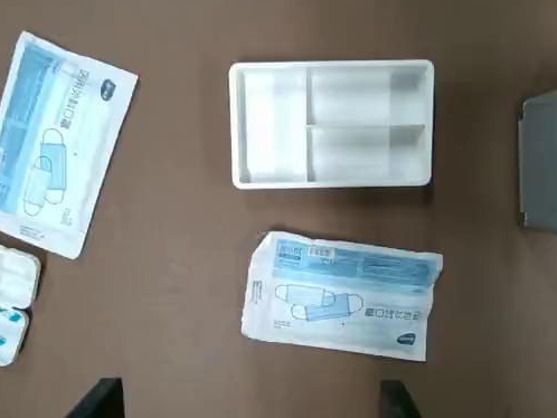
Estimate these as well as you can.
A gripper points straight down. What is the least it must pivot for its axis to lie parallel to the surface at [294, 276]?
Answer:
88 degrees.
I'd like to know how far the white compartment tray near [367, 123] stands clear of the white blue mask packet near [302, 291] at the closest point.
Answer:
54 mm.
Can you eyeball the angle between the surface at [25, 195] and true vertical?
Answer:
88 degrees.
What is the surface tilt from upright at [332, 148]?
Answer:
90 degrees.
